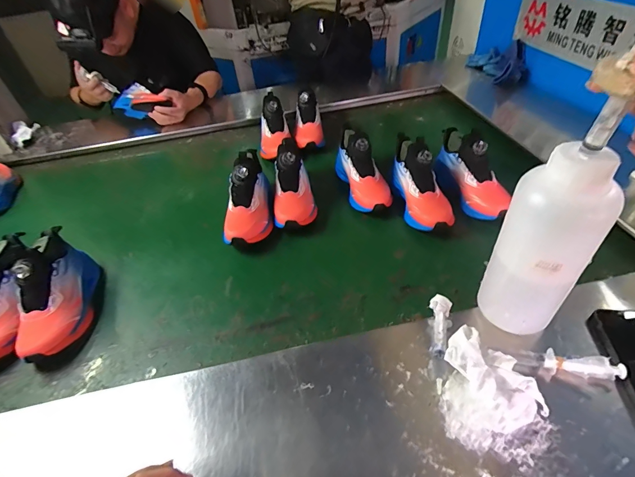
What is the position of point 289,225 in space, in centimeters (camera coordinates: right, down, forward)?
(-5.7, -2.5, 68.0)

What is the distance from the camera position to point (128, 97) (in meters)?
0.980

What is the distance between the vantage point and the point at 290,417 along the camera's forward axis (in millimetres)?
414

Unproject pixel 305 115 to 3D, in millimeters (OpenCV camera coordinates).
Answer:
(-33, -337, 932)

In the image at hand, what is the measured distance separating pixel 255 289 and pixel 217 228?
0.628ft

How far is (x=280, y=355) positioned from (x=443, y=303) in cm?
24.0

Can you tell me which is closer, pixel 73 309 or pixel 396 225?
pixel 73 309

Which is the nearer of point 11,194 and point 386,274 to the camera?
point 386,274

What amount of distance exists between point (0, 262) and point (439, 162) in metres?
0.855

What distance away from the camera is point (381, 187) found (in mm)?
710

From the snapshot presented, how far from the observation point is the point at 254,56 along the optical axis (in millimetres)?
1500

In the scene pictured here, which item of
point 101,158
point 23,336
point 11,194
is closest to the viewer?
point 23,336

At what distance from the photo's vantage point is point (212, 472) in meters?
0.377

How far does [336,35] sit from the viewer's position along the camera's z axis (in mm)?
1200

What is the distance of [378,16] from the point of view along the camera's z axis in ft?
4.913

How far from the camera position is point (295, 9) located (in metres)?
1.252

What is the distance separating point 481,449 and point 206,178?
75.2cm

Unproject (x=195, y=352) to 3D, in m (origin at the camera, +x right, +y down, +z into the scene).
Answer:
(-0.186, 0.175, 0.519)

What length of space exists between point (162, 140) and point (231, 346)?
768mm

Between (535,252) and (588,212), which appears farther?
(535,252)

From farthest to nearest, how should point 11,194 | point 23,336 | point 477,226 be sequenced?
point 11,194
point 477,226
point 23,336

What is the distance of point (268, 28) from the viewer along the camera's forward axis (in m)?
1.453

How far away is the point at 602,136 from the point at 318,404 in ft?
1.326
